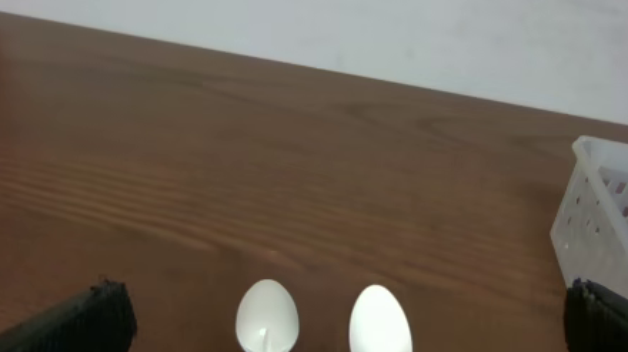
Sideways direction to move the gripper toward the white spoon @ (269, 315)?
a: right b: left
b
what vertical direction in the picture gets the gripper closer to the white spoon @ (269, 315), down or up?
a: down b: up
a
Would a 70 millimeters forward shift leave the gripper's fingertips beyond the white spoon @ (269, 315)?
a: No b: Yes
a
